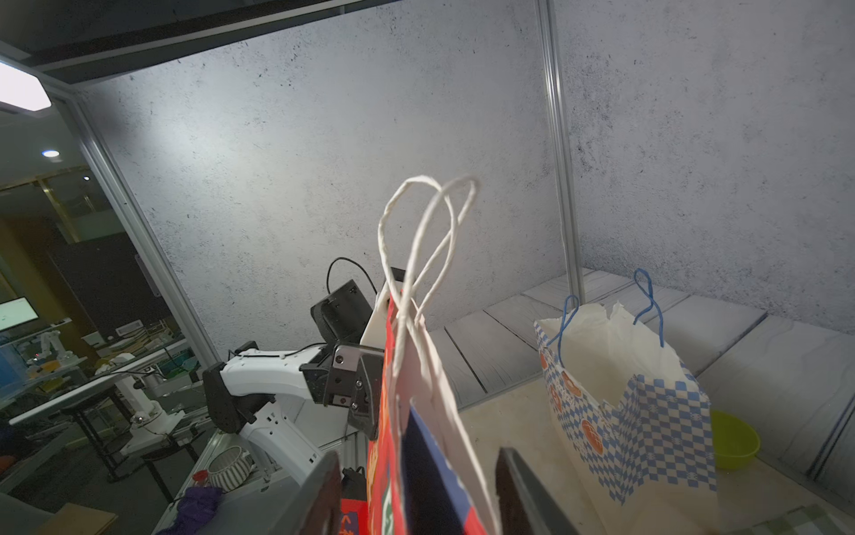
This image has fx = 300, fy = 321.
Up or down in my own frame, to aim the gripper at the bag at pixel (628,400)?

down

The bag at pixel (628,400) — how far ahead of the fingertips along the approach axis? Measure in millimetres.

232

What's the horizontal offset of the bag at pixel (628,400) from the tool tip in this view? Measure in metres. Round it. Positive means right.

0.27

